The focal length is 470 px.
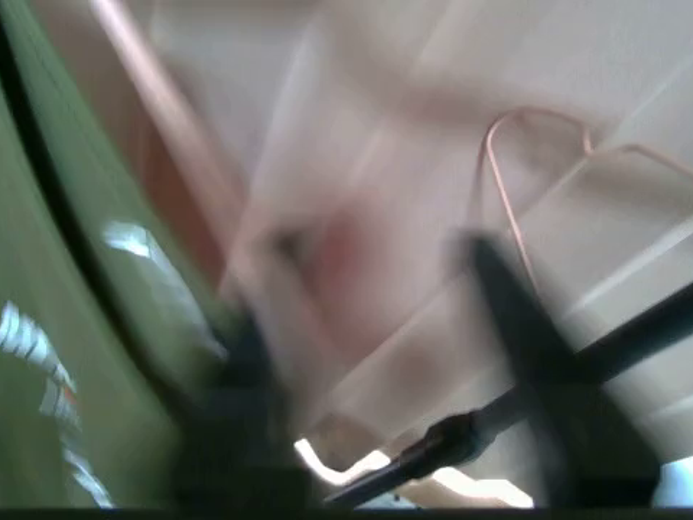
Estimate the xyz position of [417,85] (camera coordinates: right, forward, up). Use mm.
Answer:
(54, 353, 132)

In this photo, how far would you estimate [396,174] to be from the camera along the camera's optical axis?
42.6cm

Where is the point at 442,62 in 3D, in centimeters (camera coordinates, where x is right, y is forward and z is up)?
(7.0, 33.8, 14.3)

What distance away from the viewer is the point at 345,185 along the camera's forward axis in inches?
17.21

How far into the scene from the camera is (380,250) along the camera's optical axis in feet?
1.668

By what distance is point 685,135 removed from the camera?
1.371 ft

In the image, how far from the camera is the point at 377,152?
40.7cm

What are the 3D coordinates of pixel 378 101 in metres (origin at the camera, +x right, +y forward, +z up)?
(0.026, 0.366, 0.124)

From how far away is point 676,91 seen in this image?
387mm

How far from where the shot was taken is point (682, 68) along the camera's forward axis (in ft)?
1.217

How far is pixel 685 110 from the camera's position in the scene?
15.79 inches

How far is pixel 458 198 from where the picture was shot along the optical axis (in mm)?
454
